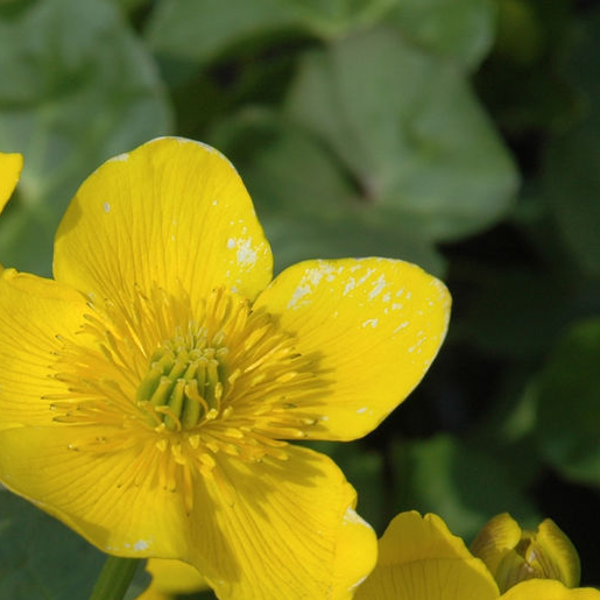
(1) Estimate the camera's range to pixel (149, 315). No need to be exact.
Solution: Looks like 14 cm.
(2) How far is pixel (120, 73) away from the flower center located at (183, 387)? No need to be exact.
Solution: 10 cm or so.
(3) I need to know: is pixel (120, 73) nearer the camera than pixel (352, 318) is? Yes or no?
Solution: No.
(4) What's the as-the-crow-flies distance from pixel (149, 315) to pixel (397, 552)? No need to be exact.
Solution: About 3 cm apart.
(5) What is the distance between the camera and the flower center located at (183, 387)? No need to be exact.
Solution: I'd say 14 cm.
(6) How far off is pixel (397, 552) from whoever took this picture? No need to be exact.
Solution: Its depth is about 14 cm.
